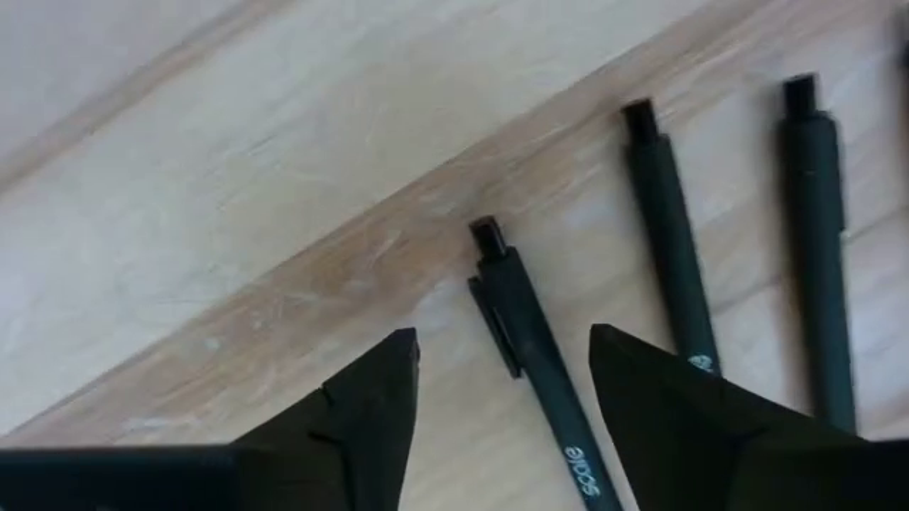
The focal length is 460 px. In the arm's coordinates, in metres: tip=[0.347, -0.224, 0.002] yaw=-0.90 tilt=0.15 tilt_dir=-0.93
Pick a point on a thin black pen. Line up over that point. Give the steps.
Thin black pen: pixel (537, 372)
Going straight down, the gripper lands at: (498, 334)
Error right in the image ≈ 0.010 m
Error up in the image ≈ -0.010 m
Image right, in the arm's axes = (cos(yaw), sin(yaw)) = (cos(-0.90), sin(-0.90)) = (0.622, -0.783)
Image up, in the arm's axes = (-sin(yaw), cos(yaw)) = (0.783, 0.622)
Move = error right * image right + error up * image up = 0.010 * (0.622, -0.783) + (-0.010) * (0.783, 0.622) = (-0.002, -0.014) m
Goal = tip + move = (0.347, -0.224) + (-0.002, -0.014) = (0.345, -0.238) m
Length of the move = sqrt((-0.002)^2 + (-0.014)^2) = 0.014 m
Lined up to begin with (within 0.02 m)? 0.014 < 0.02, so yes
